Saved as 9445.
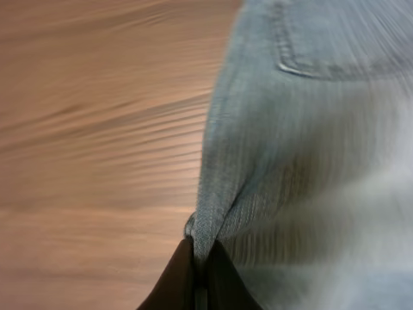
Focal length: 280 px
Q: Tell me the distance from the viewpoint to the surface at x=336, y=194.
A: 25 cm
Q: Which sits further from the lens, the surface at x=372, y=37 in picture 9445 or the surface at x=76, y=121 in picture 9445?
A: the surface at x=76, y=121 in picture 9445
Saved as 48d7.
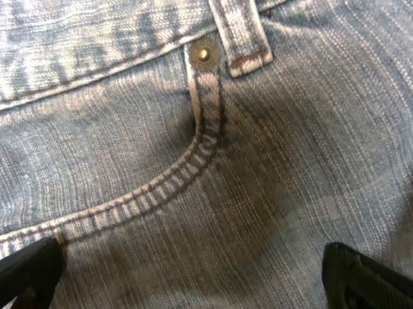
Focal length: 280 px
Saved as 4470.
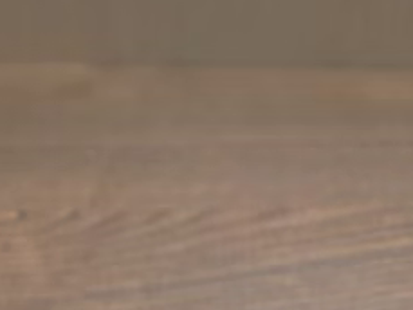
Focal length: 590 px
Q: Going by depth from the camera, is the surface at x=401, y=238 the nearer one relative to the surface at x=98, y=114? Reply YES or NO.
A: YES
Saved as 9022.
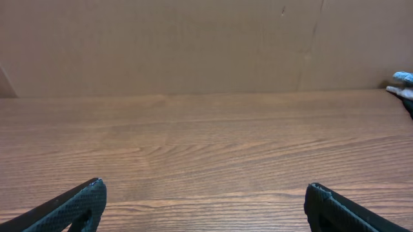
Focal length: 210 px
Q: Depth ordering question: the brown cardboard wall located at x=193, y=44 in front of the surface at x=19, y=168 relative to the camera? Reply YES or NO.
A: NO
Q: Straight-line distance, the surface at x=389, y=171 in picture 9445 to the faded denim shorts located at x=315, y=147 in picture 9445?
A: 6 cm
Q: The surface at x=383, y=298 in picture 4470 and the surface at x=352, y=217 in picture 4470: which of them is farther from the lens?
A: the surface at x=352, y=217 in picture 4470
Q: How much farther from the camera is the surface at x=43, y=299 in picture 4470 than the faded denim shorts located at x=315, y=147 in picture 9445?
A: 8 cm
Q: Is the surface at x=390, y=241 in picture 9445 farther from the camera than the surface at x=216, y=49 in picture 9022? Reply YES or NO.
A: NO
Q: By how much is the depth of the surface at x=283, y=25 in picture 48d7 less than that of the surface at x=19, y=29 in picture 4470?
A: 48 cm
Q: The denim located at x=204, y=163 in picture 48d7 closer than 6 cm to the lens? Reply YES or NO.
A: NO
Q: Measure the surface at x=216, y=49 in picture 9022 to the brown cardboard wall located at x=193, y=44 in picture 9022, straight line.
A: 6 cm
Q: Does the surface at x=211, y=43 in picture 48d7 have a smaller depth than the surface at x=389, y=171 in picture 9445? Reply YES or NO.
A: YES
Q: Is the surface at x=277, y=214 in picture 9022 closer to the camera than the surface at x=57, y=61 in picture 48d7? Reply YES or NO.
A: NO
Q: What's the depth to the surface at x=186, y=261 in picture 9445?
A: 8 cm
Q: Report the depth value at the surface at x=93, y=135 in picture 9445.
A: 32 cm
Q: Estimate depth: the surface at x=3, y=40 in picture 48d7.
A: 12 cm
